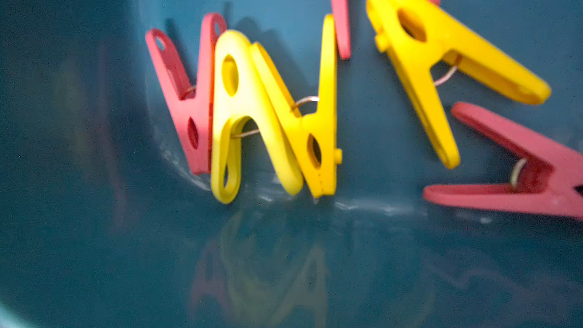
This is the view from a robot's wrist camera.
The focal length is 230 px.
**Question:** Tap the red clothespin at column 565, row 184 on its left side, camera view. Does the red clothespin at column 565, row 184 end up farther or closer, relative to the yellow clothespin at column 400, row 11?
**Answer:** farther

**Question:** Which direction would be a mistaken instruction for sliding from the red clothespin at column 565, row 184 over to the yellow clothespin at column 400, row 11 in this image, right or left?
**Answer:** right

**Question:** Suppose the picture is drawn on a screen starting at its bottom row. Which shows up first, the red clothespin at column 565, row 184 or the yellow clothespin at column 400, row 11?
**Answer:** the red clothespin

